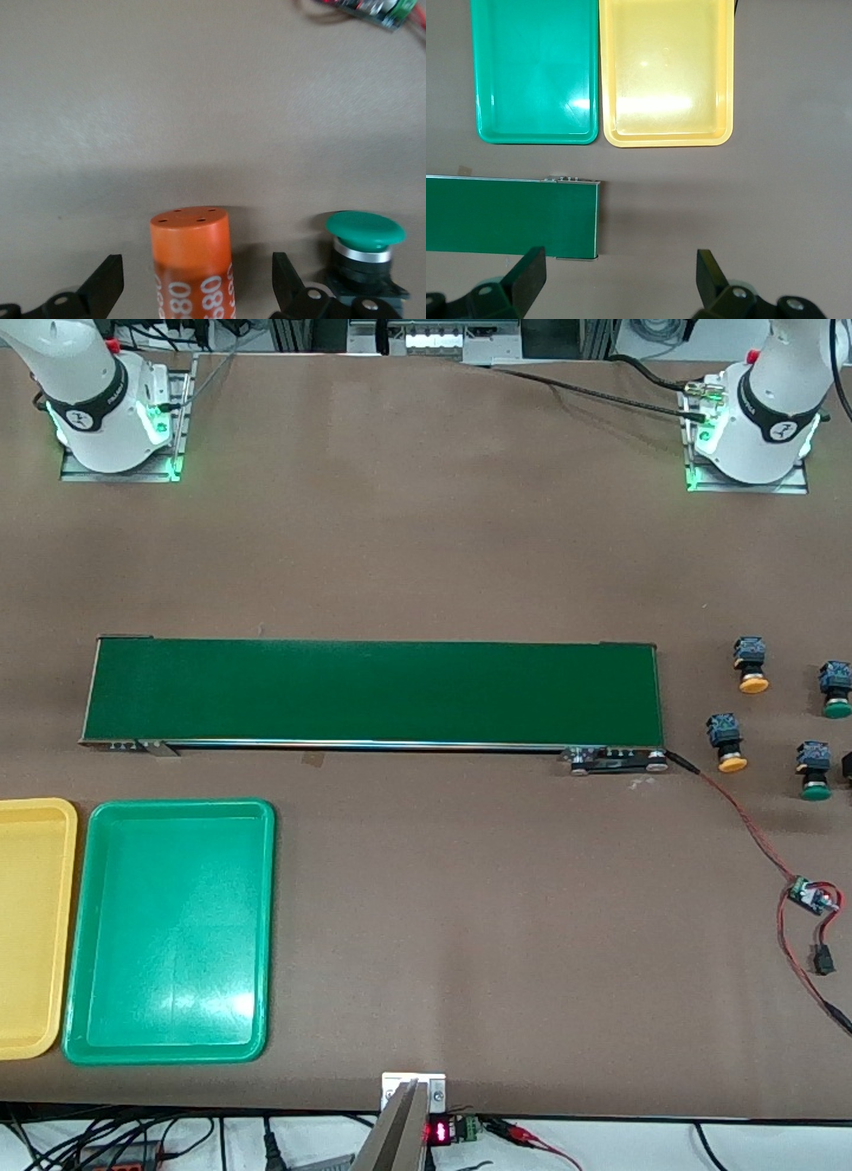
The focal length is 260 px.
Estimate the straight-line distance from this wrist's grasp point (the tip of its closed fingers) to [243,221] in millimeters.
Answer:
38

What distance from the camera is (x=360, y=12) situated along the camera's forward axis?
0.146 m

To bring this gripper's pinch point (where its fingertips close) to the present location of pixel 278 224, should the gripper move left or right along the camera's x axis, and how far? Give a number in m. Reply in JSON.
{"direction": "right", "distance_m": 0.051}

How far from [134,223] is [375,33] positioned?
0.191 meters

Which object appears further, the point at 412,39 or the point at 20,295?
the point at 20,295

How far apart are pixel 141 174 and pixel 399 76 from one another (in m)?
0.169

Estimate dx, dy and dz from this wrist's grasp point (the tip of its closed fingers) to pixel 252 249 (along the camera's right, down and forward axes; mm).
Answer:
(35, -5, 4)

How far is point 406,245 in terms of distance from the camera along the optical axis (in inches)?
6.23

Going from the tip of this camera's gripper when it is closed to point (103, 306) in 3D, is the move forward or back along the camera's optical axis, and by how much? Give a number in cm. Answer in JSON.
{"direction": "back", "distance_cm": 4.0}

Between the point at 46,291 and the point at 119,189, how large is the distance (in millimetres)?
96

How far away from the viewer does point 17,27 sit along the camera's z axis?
6.87 inches

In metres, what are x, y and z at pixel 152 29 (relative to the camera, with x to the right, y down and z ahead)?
(-0.040, -0.086, 0.164)

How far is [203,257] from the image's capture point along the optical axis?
128 mm

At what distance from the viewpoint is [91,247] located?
0.181 m

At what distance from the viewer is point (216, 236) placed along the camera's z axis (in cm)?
13.2

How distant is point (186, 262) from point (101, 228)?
8.3 cm

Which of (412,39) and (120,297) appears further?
(120,297)

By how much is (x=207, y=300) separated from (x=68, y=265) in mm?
115

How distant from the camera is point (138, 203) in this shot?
0.174 m

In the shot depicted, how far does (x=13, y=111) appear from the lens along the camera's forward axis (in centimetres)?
18.0

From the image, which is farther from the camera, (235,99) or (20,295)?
(20,295)

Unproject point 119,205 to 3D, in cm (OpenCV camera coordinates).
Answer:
(-6.6, 3.0, 17.6)

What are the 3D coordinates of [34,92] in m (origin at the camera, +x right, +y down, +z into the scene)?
(-0.125, -0.048, 0.177)

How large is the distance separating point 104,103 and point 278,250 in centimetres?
15.0

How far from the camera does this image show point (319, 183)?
16.0 cm
